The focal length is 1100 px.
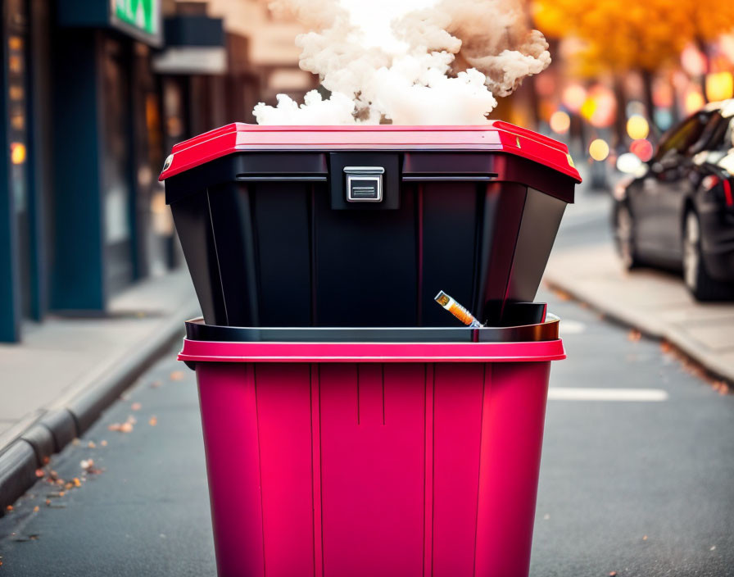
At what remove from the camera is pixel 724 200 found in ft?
31.7

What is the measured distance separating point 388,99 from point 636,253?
10.2 m

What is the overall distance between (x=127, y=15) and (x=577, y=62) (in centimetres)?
4413

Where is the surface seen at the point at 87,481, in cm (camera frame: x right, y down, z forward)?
(-143, 99, 566)

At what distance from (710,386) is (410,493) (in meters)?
4.99

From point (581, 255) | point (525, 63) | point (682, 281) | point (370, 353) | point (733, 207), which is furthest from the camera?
point (581, 255)

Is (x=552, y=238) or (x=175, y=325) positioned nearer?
(x=552, y=238)

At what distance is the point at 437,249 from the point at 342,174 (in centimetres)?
36

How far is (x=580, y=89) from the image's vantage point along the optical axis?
67.9 meters

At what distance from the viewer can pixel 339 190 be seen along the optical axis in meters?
3.20

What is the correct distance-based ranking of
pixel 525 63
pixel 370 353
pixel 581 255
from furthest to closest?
1. pixel 581 255
2. pixel 525 63
3. pixel 370 353

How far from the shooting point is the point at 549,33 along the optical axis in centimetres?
3177

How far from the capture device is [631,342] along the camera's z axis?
9.55 metres

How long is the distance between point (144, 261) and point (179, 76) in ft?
13.6

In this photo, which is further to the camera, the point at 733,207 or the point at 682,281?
the point at 682,281

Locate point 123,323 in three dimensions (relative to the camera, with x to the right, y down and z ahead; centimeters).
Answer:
(-227, 32, 1026)

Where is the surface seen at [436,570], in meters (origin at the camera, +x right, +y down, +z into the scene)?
(0.21, 0.85, 3.33)

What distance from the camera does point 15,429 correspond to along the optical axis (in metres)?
5.86

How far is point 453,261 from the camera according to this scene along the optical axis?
327cm

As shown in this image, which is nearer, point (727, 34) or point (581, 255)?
point (581, 255)

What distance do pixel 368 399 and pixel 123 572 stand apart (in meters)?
1.68

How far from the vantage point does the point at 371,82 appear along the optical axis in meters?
3.49

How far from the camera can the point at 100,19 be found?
990 centimetres
